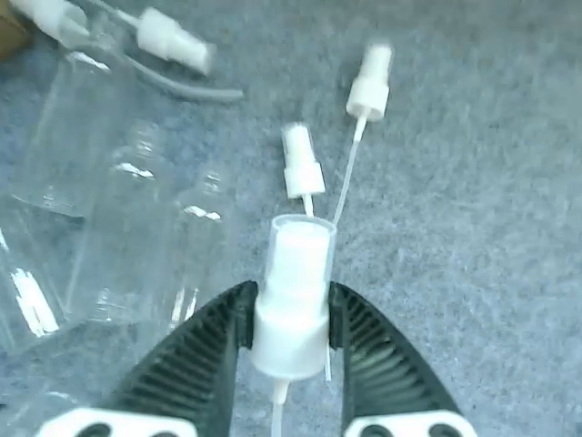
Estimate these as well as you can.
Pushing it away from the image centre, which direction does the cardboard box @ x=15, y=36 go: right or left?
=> left
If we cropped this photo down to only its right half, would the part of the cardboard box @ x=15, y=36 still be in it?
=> no
